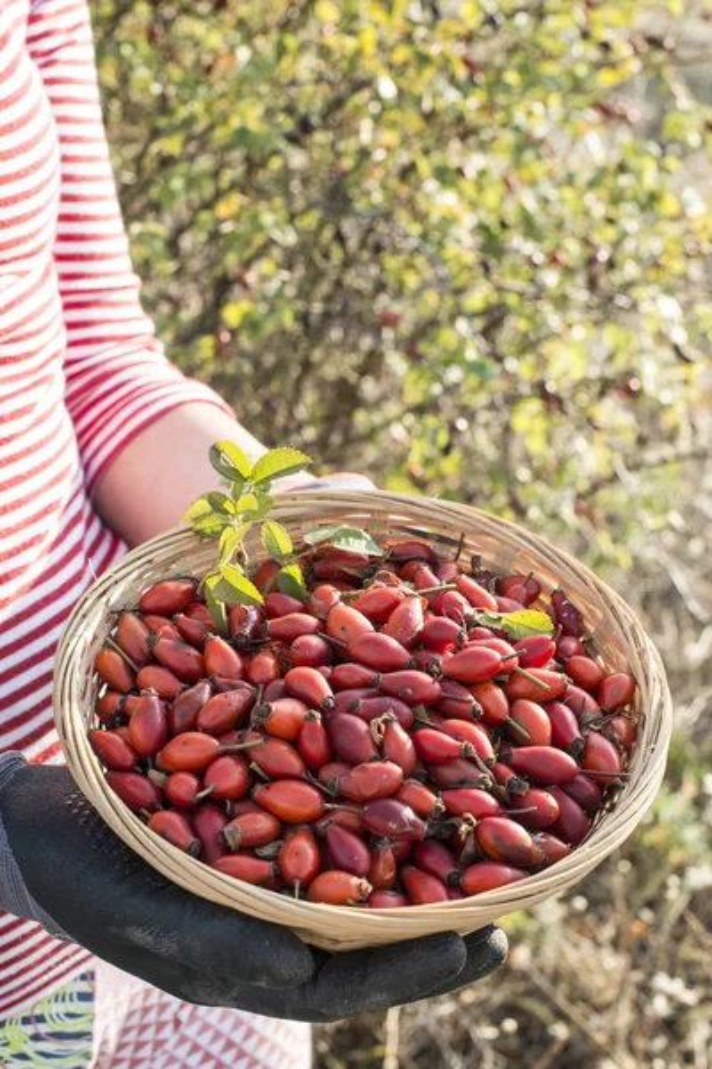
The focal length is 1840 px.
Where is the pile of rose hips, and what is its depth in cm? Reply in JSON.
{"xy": [362, 729], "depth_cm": 80.4}
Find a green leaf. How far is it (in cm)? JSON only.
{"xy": [517, 622], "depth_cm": 85.3}
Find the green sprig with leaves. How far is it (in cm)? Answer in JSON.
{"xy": [248, 515], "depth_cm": 85.7}
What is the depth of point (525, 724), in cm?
83.6
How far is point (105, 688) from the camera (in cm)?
85.8
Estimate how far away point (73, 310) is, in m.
0.930
